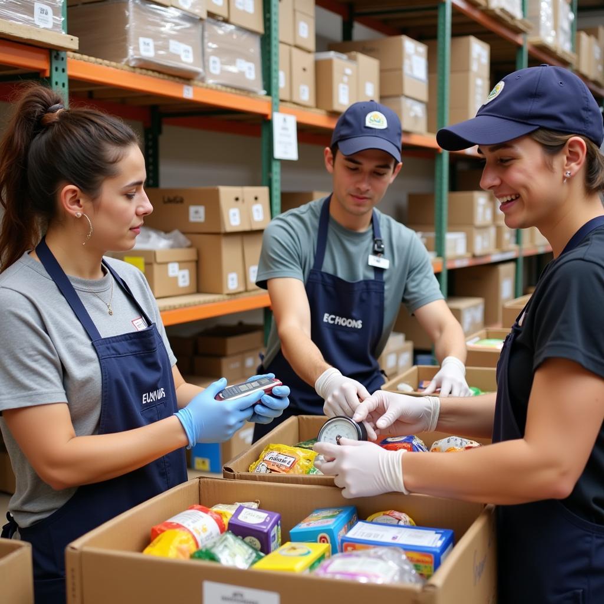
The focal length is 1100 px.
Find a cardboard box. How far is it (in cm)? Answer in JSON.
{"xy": [431, 371], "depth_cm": 303.5}
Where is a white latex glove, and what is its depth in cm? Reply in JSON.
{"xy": [361, 468], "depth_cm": 197.3}
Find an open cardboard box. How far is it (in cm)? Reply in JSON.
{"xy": [293, 437], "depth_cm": 244.8}
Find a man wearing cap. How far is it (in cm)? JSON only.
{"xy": [350, 277], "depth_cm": 292.6}
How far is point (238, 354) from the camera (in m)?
4.063
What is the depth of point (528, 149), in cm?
197.8
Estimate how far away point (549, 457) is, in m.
1.823
